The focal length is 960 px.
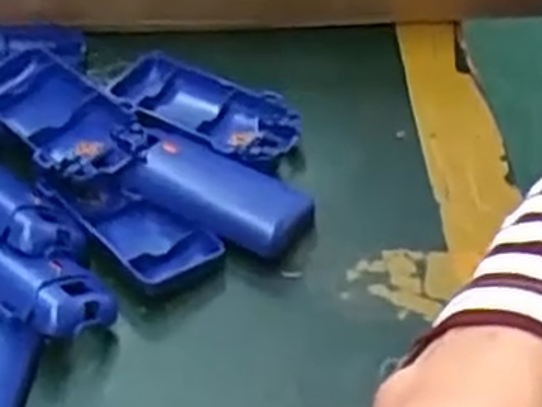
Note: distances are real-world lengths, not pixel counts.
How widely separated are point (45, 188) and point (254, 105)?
121mm

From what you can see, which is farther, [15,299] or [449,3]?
[449,3]

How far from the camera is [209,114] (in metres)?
0.482

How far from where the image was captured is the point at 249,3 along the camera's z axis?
521 millimetres

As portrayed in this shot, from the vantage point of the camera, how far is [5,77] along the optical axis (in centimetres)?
46.2

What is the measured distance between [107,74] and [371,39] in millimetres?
156

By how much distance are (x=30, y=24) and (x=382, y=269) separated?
9.45 inches

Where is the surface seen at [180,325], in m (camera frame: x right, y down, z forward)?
(-0.036, 0.049, 0.386)

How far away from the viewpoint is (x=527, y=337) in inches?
10.84

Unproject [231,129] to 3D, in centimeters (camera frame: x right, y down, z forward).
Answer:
(-2.0, -3.7, 47.8)

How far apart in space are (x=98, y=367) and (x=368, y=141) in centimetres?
20.3

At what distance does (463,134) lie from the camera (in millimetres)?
487

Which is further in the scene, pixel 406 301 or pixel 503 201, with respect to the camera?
pixel 503 201

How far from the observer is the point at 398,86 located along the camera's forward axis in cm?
53.5

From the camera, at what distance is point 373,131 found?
511 mm

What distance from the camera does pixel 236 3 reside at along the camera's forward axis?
521 mm

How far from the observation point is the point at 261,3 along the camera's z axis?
52.1 centimetres

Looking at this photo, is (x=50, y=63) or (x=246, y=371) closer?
(x=246, y=371)

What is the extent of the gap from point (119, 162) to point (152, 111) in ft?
0.161

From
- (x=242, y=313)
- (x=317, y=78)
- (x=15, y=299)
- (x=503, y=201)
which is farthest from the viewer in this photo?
(x=317, y=78)

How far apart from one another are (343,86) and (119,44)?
4.97 inches

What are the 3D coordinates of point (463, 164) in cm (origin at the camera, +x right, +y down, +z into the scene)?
(9.2, -1.9, 47.0)

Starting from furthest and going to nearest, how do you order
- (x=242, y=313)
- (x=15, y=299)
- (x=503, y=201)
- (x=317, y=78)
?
(x=317, y=78), (x=503, y=201), (x=242, y=313), (x=15, y=299)
